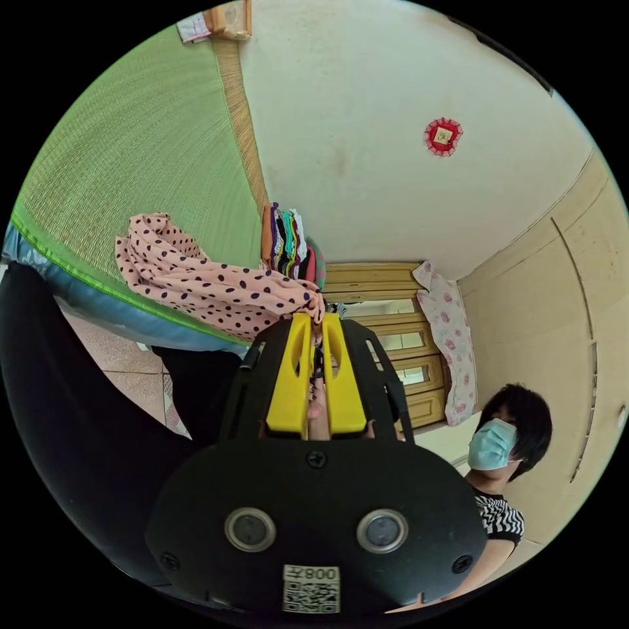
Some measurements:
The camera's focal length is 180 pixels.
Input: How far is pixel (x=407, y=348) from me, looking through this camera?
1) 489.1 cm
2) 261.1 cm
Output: 2
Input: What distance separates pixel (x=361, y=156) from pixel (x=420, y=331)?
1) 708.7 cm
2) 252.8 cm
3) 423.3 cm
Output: 2
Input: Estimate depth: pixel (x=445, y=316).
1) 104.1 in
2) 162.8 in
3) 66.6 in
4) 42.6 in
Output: 1
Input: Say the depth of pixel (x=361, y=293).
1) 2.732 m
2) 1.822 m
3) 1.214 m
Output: 1
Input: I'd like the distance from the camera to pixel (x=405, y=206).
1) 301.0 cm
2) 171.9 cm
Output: 2
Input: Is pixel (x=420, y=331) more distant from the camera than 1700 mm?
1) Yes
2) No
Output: 1
